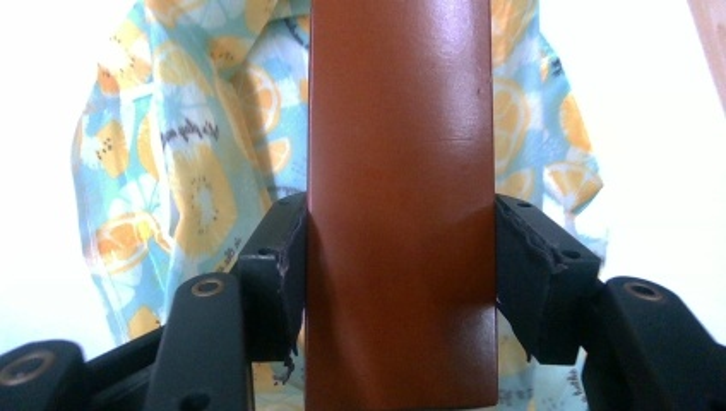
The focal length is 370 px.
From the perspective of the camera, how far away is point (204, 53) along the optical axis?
177 millimetres

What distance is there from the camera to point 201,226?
14.6cm

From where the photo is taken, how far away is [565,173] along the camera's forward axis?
8.48 inches

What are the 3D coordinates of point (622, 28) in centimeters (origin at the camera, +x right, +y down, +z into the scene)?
(19.2, -13.1, 27.3)

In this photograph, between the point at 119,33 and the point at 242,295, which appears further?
the point at 119,33

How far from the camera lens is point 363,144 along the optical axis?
0.270 ft

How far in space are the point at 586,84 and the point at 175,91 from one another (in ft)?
0.87

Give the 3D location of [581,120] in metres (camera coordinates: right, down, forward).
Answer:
(0.127, -0.049, 0.215)

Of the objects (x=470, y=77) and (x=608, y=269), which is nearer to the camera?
(x=470, y=77)

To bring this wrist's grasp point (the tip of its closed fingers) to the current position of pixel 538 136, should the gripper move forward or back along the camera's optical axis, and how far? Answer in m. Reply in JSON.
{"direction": "forward", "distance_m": 0.050}

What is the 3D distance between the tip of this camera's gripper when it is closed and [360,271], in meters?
0.04

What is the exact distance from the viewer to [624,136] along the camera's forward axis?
0.27 m

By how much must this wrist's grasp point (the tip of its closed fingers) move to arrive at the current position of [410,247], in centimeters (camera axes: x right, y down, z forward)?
(0.2, 0.3, -3.1)

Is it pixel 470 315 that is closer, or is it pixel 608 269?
pixel 470 315

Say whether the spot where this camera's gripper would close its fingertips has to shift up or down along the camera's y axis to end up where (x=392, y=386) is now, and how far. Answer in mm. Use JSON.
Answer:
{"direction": "down", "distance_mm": 31}

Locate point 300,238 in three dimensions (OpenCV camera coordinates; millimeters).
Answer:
(-13, 7, 77)

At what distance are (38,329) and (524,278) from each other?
23.4 cm

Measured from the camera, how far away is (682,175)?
0.886ft

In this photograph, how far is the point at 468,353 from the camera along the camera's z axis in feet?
0.26

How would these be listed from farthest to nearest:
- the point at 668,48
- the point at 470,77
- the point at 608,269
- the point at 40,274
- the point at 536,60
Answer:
the point at 668,48 > the point at 608,269 > the point at 40,274 > the point at 536,60 > the point at 470,77

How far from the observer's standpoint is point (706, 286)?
0.865 feet

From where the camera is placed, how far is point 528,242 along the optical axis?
2.84 inches

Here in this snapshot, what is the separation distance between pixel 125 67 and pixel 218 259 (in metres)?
0.13

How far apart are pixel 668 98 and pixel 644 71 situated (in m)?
0.03

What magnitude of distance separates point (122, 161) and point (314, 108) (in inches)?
6.45

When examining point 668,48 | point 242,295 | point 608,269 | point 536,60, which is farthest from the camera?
point 668,48

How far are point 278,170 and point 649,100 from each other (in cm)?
27.2
